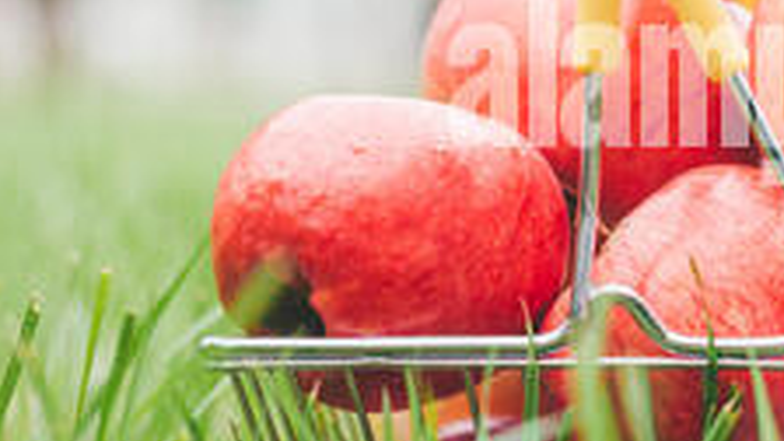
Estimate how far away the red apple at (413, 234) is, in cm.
68.0
